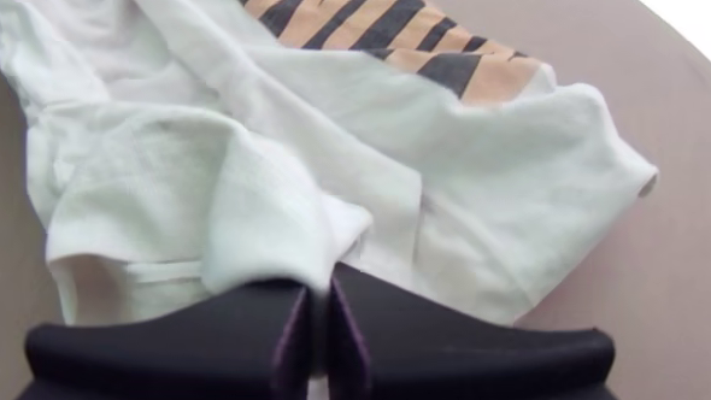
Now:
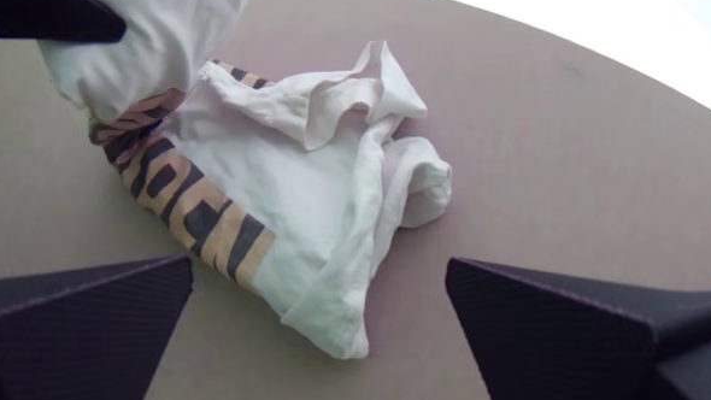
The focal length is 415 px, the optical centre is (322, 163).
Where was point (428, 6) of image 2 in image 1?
out of view
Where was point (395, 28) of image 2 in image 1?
out of view
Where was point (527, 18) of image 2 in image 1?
[661, 14]
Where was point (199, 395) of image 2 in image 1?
hidden
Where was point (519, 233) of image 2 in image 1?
[657, 237]
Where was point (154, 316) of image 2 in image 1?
on the gripper
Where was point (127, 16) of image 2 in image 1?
out of view
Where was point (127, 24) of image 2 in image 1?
out of view
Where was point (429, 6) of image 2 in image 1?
out of view
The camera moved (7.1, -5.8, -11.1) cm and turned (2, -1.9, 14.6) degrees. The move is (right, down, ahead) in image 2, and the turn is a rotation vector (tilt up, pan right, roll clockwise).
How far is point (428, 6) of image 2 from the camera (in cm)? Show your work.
Match in image 1: out of view, so can't triangulate
Estimated depth ~ 41.2 cm
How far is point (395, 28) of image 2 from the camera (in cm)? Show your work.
Match in image 1: out of view, so can't triangulate
Estimated depth ~ 40.7 cm
